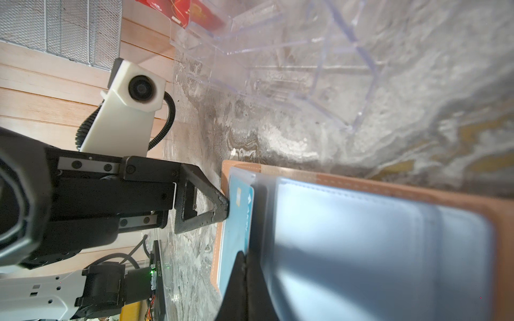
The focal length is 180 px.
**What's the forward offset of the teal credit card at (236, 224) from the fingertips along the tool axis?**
It's 1 in.

